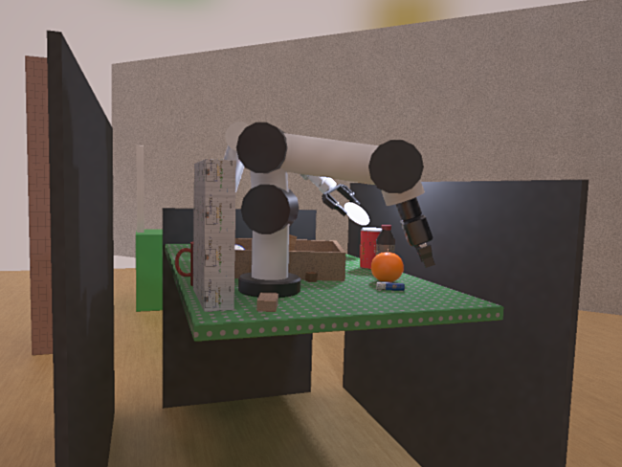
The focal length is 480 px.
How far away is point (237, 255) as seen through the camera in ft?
4.06

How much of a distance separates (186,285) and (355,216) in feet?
2.30

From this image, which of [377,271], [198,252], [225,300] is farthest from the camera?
[377,271]

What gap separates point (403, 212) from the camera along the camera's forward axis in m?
1.02

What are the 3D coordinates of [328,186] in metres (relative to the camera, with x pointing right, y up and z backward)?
(0.061, 0.163, -1.645)

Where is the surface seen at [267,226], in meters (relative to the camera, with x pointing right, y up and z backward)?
(-0.094, 0.015, -1.023)

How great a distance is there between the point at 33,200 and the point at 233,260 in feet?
6.75

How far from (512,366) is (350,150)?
719 mm

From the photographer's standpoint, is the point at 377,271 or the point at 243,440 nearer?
the point at 377,271

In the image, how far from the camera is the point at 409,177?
37.93 inches

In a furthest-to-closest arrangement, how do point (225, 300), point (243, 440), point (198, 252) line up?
point (243, 440), point (198, 252), point (225, 300)

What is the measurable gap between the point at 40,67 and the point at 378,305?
233.2cm

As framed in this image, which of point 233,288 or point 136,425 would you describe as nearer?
point 233,288

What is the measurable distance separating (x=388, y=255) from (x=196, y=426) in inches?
44.78

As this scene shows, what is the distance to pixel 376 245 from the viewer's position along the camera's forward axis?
1.41 metres

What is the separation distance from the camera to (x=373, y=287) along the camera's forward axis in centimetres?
118.2

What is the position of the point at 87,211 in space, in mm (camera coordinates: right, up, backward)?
(-482, 47, -1013)

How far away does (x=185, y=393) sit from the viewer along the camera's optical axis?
6.618ft

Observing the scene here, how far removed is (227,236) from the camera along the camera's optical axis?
2.946 ft

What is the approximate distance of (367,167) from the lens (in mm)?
994

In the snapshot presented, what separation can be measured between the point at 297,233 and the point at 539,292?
3.744 feet

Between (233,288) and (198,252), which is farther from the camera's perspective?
(198,252)

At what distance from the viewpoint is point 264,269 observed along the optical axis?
1.05m
